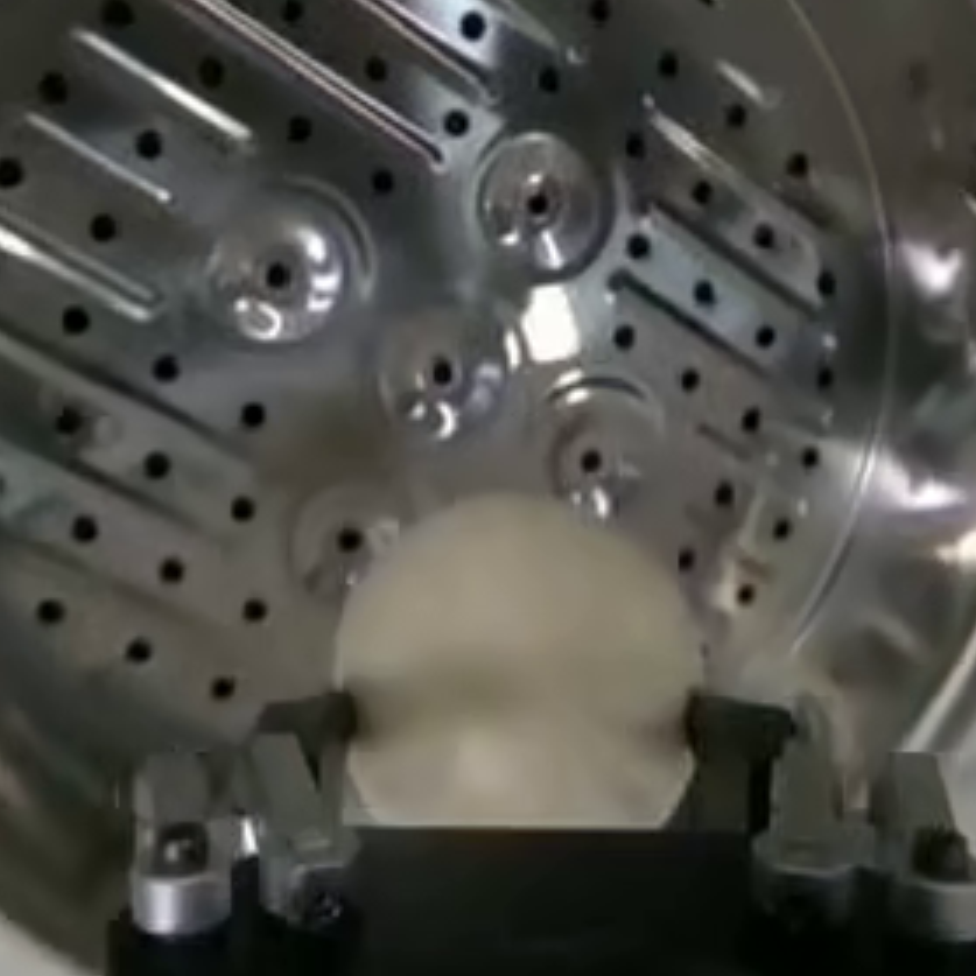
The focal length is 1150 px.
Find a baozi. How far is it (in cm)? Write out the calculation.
Location: (515, 655)
Opposite edges: (334, 661), (701, 661)
Size in pixels = 701 - 334 = 367 px
True size ~ 7.6 cm
Depth = focal length * true size / size in pixels = 1150 * 7.6 / 367 = 23.8 cm
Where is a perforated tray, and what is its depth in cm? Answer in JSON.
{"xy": [421, 362], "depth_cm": 29.8}
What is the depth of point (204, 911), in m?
0.139
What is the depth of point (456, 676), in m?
0.229
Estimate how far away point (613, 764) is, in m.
0.228
